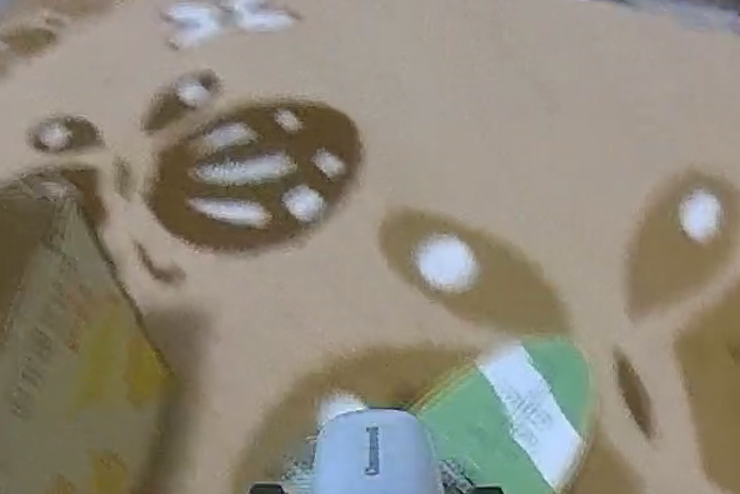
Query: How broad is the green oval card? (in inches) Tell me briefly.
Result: The span of the green oval card from edge to edge is 2 in.
